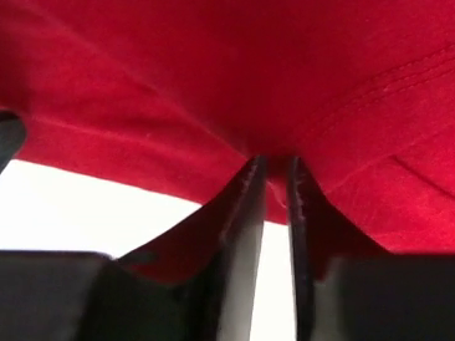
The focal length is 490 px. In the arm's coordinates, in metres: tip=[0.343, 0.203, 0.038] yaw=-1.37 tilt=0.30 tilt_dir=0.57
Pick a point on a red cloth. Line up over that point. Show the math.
Red cloth: pixel (435, 3)
Going straight down, the gripper lands at: (279, 152)
Gap right in the image ≈ 0.041 m
Gap up in the image ≈ 0.051 m
Image right, in the arm's axes = (cos(yaw), sin(yaw)) = (cos(-1.37), sin(-1.37)) = (0.199, -0.980)
Image up, in the arm's axes = (-sin(yaw), cos(yaw)) = (0.980, 0.199)
Move = gap right × image right + gap up × image up = 0.041 × (0.199, -0.980) + 0.051 × (0.980, 0.199) = (0.058, -0.030) m
Target = tip + move = (0.343, 0.203) + (0.058, -0.030) = (0.401, 0.173) m
Length of the move = √(0.058² + (-0.030)²) = 0.065 m
Lined up already (within 0.02 m)? 0.065 ≥ 0.02, so no
